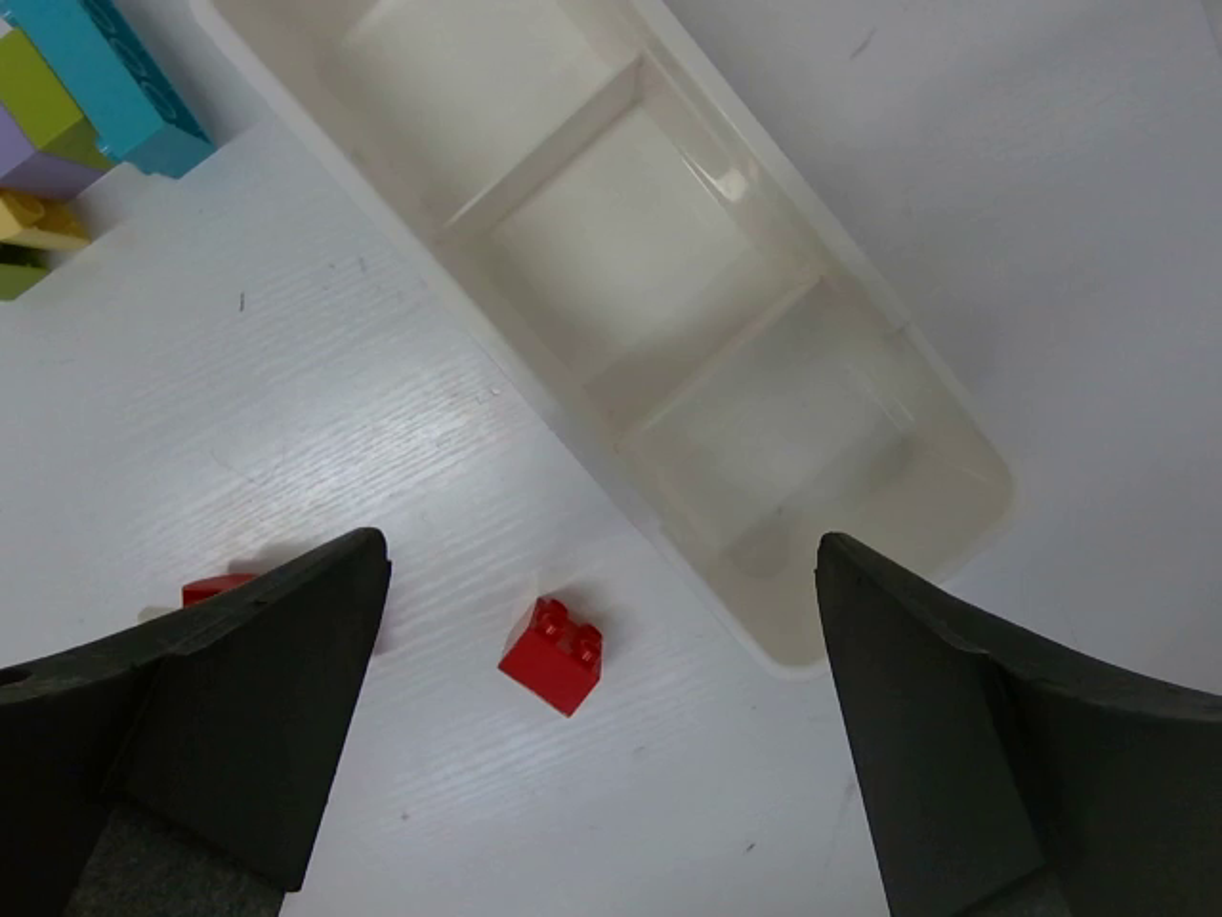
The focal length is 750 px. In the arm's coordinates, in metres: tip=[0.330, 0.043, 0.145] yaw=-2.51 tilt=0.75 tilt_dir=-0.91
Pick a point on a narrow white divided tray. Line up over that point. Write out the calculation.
Narrow white divided tray: at (634, 249)
Spot straight below the gripper: (616, 489)
Gap right in the image ~ 0.004 m
Gap up in the image ~ 0.076 m
Image right, in the arm's axes = (cos(yaw), sin(yaw)) = (cos(-2.51), sin(-2.51)) = (-0.807, -0.590)
Image up, in the arm's axes = (-sin(yaw), cos(yaw)) = (0.590, -0.807)
Move = gap right * image right + gap up * image up = 0.004 * (-0.807, -0.590) + 0.076 * (0.590, -0.807) = (0.042, -0.064) m
Target = tip + move = (0.330, 0.043) + (0.042, -0.064) = (0.372, -0.021) m
Distance to move = sqrt(0.042**2 + (-0.064)**2) = 0.077 m
Lined up before moving (within 0.02 m)? 0.077 >= 0.02, so no
